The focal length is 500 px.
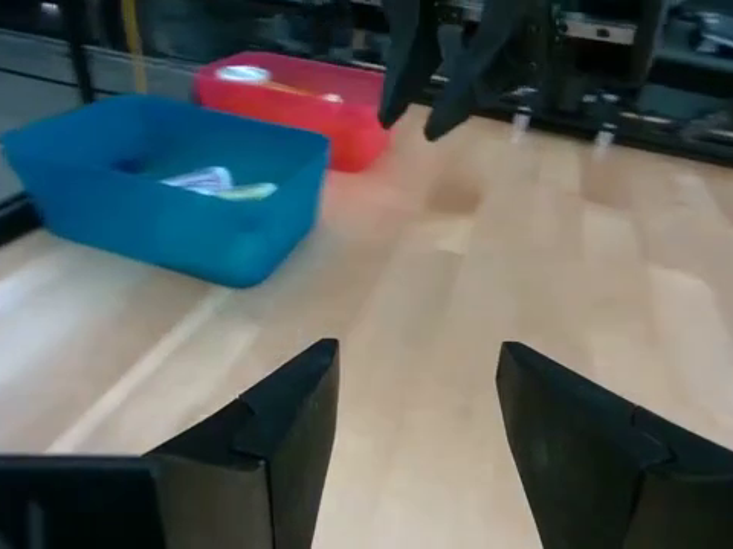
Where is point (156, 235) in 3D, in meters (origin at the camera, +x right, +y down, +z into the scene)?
(-0.131, -0.024, 0.310)

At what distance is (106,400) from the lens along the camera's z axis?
23.7 centimetres

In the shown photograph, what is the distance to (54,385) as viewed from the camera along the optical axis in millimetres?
242

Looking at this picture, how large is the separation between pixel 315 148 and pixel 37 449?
0.256 metres

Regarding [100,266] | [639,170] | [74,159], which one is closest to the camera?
[100,266]

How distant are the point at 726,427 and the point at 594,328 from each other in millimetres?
89

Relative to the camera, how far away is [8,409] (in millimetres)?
227

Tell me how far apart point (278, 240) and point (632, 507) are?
0.285 metres

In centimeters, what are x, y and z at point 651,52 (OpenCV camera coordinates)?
(14.1, -11.0, 24.2)

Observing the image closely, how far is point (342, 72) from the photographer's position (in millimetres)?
533

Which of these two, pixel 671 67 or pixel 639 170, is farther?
pixel 671 67

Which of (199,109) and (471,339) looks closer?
(471,339)

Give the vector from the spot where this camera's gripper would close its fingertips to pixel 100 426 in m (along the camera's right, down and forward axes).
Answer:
(-0.133, 0.049, 0.115)

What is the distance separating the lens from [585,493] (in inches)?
2.76

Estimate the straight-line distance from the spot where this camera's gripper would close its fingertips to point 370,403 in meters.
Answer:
0.150

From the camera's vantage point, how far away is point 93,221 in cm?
32.3

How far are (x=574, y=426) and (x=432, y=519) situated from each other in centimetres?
15.2

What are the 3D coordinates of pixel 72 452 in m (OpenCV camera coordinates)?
(-0.127, 0.077, 0.213)

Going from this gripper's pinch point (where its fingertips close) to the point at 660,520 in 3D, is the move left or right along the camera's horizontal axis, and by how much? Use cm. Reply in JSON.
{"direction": "right", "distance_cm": 2.1}

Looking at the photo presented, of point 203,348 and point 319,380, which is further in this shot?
point 203,348

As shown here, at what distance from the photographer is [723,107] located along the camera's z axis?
1.970 feet

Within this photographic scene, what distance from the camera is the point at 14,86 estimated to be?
321.2 cm

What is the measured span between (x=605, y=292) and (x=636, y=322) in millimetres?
34

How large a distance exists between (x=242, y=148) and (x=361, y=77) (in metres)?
0.196

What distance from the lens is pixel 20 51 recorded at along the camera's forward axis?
12.108 feet

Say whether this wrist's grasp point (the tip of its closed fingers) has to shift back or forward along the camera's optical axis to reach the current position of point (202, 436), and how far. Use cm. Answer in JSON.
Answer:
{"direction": "back", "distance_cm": 4.5}

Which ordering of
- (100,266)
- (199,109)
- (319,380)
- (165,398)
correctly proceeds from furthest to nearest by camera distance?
(199,109) > (100,266) > (165,398) > (319,380)
